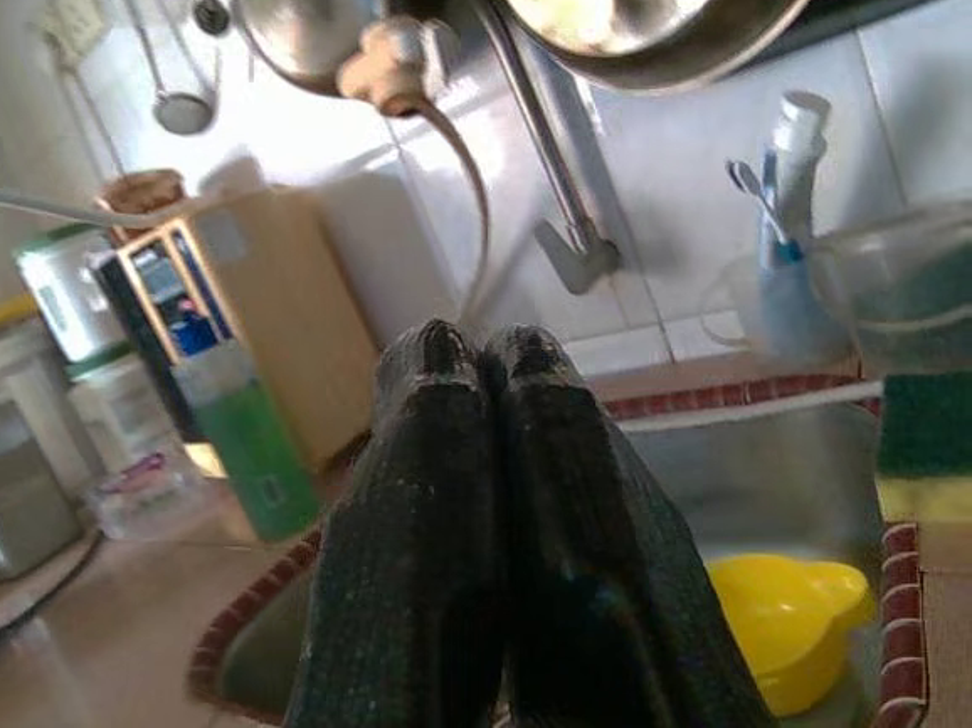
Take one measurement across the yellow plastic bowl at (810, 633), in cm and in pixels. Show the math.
True size ~ 8.2 cm
Endpoints: (778, 556), (832, 686)
Size in the image = sqrt((832 - 778)**2 + (686 - 556)**2) = 141 px
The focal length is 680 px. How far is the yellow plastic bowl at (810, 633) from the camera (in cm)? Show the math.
Depth = focal length * true size / size in the image = 680 * 8.2 / 141 = 39.5 cm
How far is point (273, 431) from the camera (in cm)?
56.9
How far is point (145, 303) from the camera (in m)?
0.68
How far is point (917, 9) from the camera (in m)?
0.41
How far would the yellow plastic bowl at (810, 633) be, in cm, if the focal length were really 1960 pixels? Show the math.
Depth = focal length * true size / size in the image = 1960 * 8.2 / 141 = 114.0 cm
